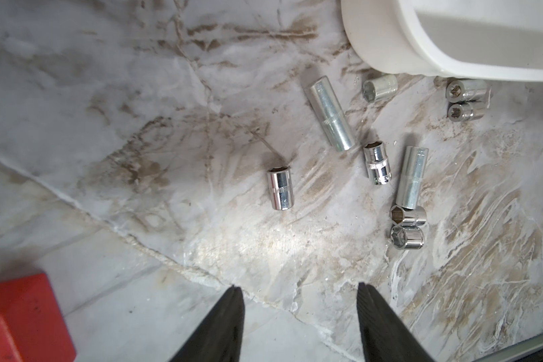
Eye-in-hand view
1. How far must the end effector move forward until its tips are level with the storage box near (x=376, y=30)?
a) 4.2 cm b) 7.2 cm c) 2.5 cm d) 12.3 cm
b)
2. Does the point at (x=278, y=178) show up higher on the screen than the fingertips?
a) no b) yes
b)
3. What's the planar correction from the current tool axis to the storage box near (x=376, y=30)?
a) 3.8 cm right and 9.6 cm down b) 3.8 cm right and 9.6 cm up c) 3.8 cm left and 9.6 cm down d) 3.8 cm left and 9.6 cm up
b)
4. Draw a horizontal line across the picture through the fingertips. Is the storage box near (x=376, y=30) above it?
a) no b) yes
b)
